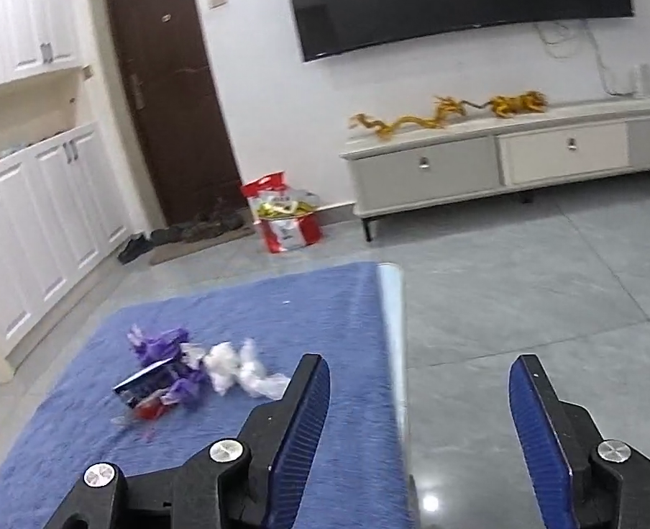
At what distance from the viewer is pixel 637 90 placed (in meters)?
1.61

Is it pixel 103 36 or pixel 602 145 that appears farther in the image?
pixel 103 36

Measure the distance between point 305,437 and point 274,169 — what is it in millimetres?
2183

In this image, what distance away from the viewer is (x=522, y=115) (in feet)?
5.60

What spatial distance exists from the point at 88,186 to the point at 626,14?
319.6cm

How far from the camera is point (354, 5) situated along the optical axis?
1.70 m

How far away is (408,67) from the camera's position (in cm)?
184.2

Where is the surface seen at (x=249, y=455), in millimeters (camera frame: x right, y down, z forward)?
(-16, 35, 77)

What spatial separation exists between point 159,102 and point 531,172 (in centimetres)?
243.1

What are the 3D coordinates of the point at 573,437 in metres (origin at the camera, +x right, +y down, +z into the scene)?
(0.048, 0.035, 0.073)

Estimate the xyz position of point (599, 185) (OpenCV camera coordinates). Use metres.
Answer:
(1.302, -0.383, 1.812)

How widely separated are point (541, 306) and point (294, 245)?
4.041ft

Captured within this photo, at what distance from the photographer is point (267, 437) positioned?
0.08m

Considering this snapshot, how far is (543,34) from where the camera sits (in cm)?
164.4

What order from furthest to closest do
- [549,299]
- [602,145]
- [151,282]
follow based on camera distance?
[151,282] > [602,145] > [549,299]

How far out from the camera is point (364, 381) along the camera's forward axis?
1.479ft

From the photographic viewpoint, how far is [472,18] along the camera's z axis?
64.43 inches

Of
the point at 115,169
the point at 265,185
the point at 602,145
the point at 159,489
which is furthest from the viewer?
the point at 115,169

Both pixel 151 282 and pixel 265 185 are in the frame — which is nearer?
pixel 265 185

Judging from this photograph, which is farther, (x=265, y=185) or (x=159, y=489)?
(x=265, y=185)

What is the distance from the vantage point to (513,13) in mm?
1584

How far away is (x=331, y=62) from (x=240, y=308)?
157.5 cm

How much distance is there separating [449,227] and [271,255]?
2.815 ft
